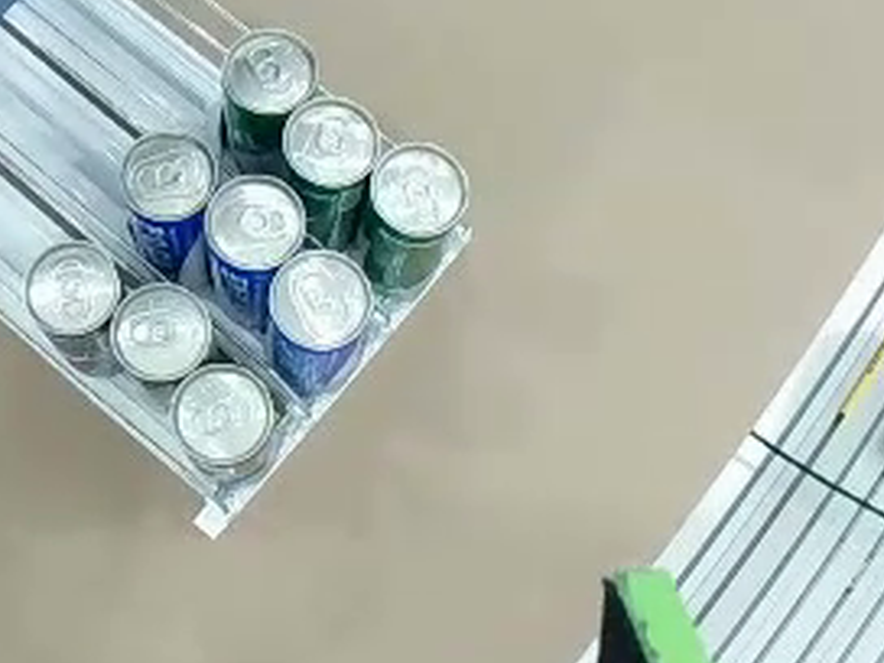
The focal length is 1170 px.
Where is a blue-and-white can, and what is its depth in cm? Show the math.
Pixel: (255, 219)
Endpoints: (206, 229), (280, 262)
Apparent size = √((280 - 206)² + (262 - 229)²) = 81 px
Real size ≈ 4.1 cm
Distance from the camera = focal length · real size / apparent size = 1170 · 4.1 / 81 = 59.2 cm
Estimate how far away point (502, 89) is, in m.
0.780
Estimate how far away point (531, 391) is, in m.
0.717
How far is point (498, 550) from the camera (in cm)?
68.7
